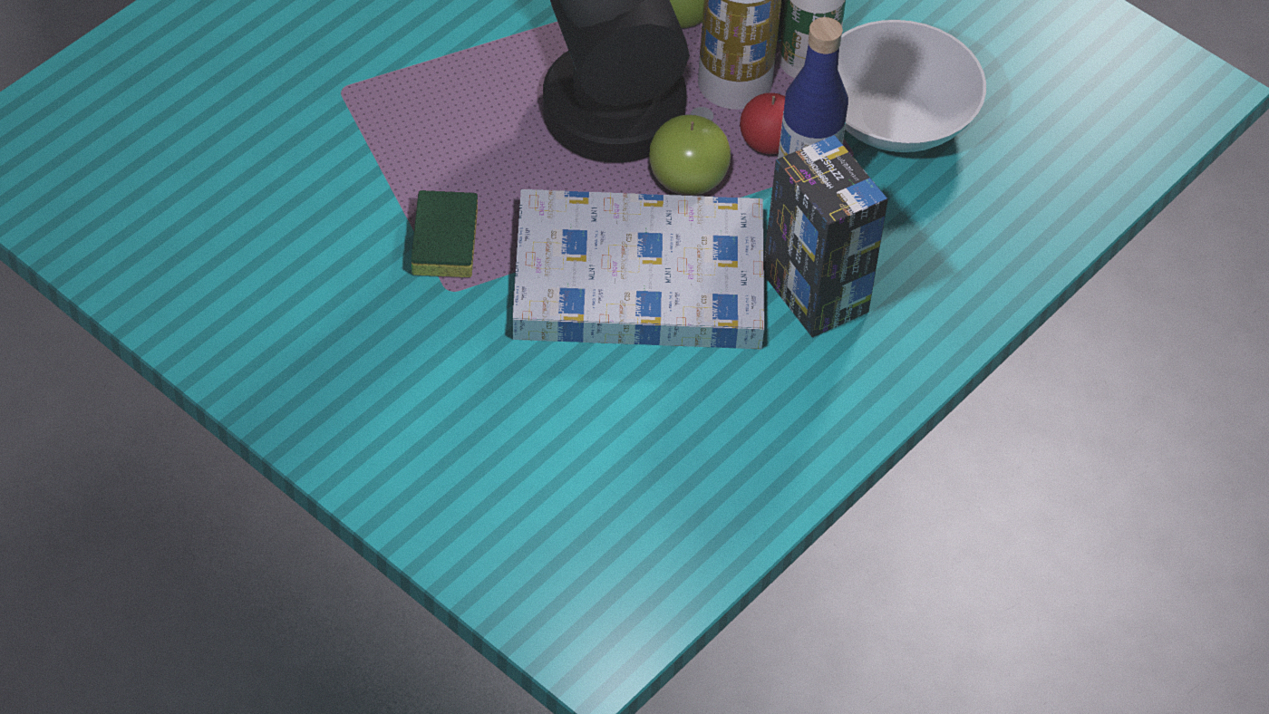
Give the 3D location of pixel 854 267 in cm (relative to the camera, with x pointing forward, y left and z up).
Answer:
(244.1, -20.3, 8.3)

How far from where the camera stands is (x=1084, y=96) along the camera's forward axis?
2.699 metres

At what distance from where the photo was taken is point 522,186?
2.597 metres

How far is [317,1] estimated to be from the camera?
2.742 metres

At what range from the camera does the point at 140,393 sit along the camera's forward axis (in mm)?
3506

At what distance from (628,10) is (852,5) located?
36.1 centimetres

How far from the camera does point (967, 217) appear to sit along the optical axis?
259.4 cm

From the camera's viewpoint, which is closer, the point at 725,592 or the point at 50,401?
the point at 725,592

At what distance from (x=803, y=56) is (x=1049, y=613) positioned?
99.0 cm

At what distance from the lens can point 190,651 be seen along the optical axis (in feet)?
10.722

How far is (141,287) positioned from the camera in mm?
2503

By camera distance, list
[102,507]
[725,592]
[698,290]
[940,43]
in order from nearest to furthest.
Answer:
[725,592], [698,290], [940,43], [102,507]

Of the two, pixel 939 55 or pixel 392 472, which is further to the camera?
pixel 939 55

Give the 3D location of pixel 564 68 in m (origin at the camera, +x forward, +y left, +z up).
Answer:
(2.648, 0.070, 0.289)

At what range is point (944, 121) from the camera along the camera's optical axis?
2658mm

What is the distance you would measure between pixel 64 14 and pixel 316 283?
1.577 m

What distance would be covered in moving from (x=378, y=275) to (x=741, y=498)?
42.3 cm
